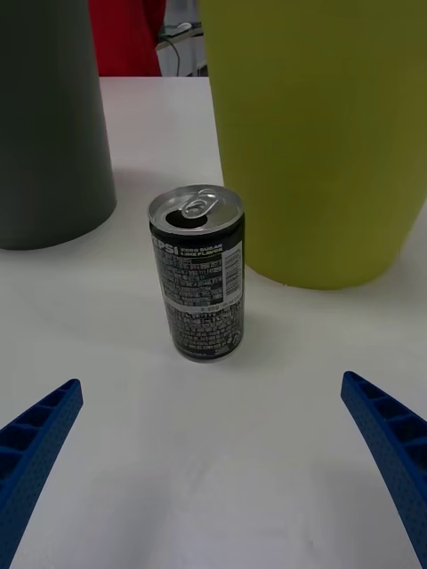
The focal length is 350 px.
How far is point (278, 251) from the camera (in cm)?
27.0
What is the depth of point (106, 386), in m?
0.222
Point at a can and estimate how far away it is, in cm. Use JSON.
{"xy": [197, 271], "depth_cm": 18.2}
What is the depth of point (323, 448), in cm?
18.6
